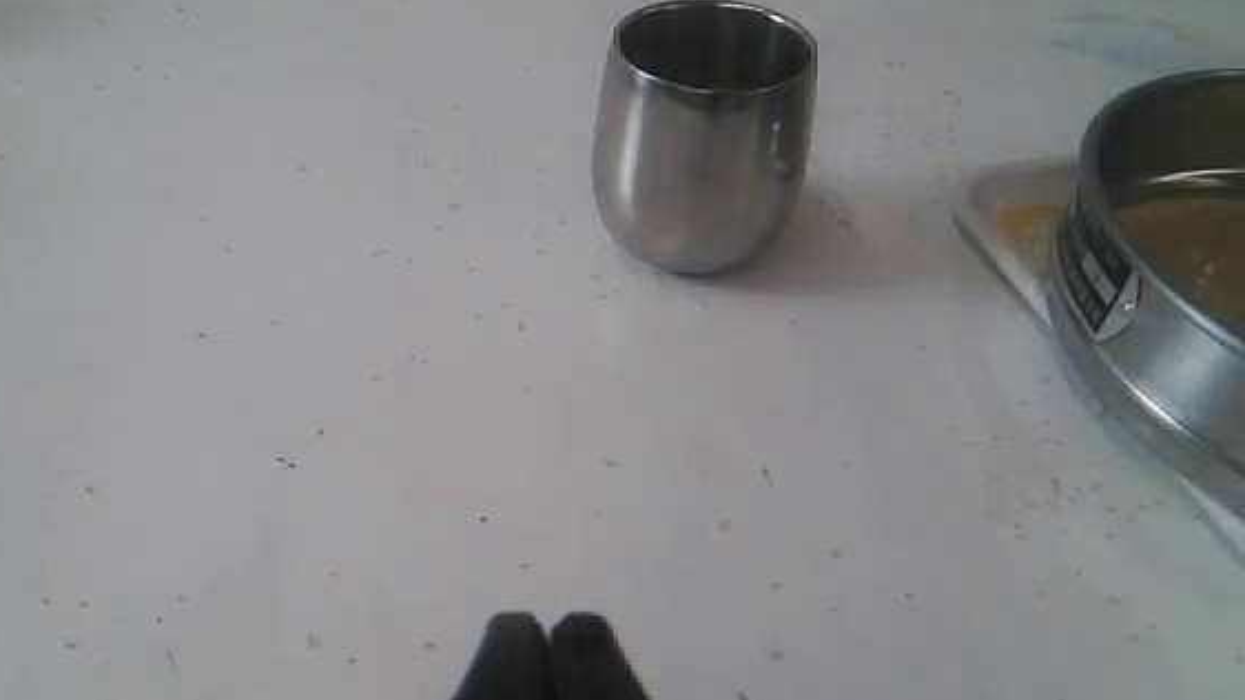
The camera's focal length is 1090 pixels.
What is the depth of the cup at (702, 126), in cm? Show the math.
Actual span ≈ 9.9 cm
Opposite edges: (686, 276), (717, 1)
Span in pixels = √((717 − 686)² + (276 − 1)²) = 277 px
Distance from the camera = focal length × actual span / span in pixels = 1090 × 9.9 / 277 = 39.0 cm
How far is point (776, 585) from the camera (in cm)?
30.2
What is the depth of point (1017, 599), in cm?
30.0
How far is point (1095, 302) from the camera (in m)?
0.321
